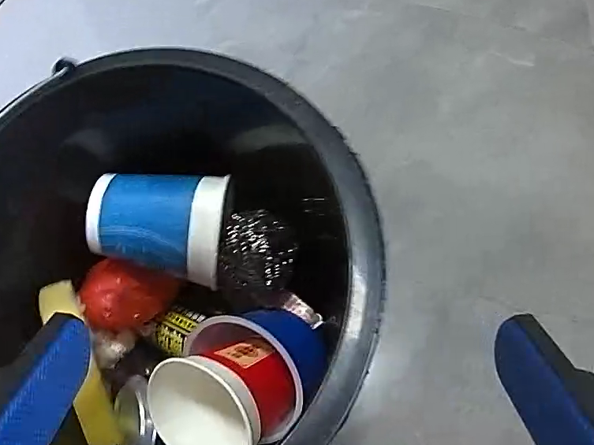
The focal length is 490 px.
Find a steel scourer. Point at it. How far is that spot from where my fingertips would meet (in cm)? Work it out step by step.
Where the fingertips would meet: at (292, 315), depth: about 12.9 cm
Steel scourer: at (259, 250), depth: about 28.8 cm
Ahead = object depth - fingertip depth = 28.8 - 12.9 = 15.9 cm
Right of the fingertips: about -1.8 cm
Down from the fingertips: about 0.5 cm
Straight-line distance = sqrt(ahead^2 + right^2 + down^2) = sqrt(15.9^2 + (-1.8)^2 + 0.5^2) = 16.0 cm
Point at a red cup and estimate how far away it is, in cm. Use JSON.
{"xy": [255, 368], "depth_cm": 25.1}
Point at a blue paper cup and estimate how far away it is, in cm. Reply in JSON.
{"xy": [161, 219], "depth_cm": 28.4}
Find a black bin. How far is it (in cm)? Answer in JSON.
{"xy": [208, 57], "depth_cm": 24.0}
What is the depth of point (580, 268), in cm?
82.1
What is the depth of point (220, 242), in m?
0.29
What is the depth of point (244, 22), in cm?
126.0
